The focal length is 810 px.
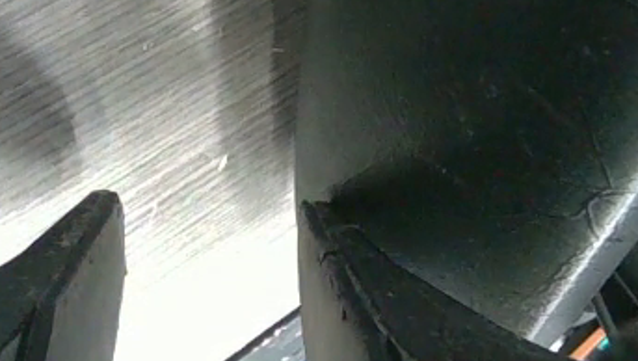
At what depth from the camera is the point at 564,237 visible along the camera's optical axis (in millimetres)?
119

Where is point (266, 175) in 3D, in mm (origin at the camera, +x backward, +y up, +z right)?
(-210, 1, -14)

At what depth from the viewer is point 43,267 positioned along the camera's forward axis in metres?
0.10

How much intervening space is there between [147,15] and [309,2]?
0.03 metres

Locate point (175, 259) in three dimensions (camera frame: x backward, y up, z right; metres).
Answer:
(-0.208, -0.020, -0.037)

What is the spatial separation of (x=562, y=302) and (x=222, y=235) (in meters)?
0.11

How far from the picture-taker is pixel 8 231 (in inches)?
5.82

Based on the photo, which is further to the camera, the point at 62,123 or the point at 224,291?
the point at 224,291

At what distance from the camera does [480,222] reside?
0.418ft

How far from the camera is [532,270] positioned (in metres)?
0.13

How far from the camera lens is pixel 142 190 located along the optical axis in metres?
0.17

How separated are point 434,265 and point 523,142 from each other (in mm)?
31

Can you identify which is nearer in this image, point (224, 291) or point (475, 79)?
point (475, 79)

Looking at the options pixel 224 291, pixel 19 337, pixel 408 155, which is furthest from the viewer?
pixel 224 291

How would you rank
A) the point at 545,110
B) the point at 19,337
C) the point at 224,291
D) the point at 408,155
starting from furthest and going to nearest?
1. the point at 224,291
2. the point at 408,155
3. the point at 545,110
4. the point at 19,337

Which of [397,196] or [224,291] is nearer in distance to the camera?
[397,196]

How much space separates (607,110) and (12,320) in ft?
0.25

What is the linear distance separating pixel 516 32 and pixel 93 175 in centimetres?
8.5

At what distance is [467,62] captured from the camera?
0.12 metres

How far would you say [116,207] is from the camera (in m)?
0.13

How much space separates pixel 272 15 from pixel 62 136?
0.158 feet

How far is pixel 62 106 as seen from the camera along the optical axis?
133 millimetres

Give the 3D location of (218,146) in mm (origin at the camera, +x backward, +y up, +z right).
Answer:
(-181, 8, -23)
